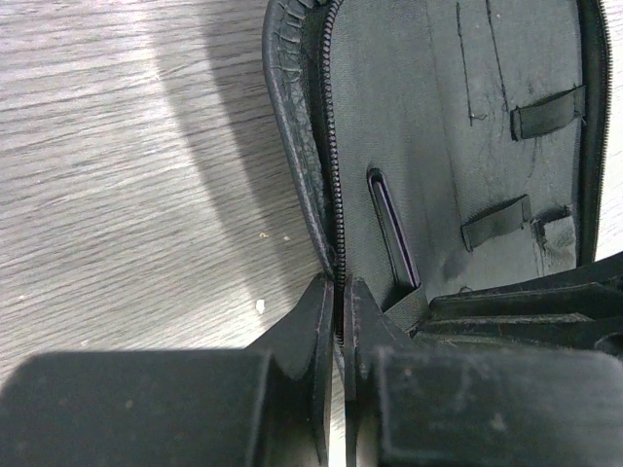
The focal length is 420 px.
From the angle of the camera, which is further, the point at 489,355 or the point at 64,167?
the point at 64,167

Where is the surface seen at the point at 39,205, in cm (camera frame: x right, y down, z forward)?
(-7.9, -0.8, 12.8)

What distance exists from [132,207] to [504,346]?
0.14 m

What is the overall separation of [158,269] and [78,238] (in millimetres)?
26

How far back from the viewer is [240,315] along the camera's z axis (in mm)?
168

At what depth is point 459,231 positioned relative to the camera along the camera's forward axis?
0.689ft

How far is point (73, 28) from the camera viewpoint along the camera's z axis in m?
0.12

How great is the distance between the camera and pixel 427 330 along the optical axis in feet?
0.59

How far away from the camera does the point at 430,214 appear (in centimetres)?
19.6

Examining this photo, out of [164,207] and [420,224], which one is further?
[420,224]

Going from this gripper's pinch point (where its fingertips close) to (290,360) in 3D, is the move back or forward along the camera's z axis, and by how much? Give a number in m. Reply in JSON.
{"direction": "back", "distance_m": 0.074}

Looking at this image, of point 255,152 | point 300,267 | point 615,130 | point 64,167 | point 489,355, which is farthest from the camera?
point 615,130

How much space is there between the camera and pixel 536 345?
139 millimetres

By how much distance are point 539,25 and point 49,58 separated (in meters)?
0.20

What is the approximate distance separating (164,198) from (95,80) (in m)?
0.04

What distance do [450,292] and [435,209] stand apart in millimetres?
48

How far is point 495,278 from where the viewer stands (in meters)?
0.23

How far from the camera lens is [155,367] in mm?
34

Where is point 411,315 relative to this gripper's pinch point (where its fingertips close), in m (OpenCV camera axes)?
(0.036, 0.018, 0.034)

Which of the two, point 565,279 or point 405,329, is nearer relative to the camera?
point 565,279

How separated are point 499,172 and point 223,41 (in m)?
0.15

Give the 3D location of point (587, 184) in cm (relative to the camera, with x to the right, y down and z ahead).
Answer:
(15.9, -2.8, 22.9)

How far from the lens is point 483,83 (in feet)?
0.63

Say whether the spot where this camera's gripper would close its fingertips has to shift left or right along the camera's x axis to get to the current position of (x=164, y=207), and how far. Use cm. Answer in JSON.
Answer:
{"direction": "left", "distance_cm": 5.7}

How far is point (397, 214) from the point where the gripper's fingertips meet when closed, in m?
0.05

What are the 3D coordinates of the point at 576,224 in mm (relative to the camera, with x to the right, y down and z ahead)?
(159, -6, 239)

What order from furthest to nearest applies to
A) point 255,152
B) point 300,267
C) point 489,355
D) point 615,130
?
point 615,130 > point 300,267 > point 255,152 > point 489,355
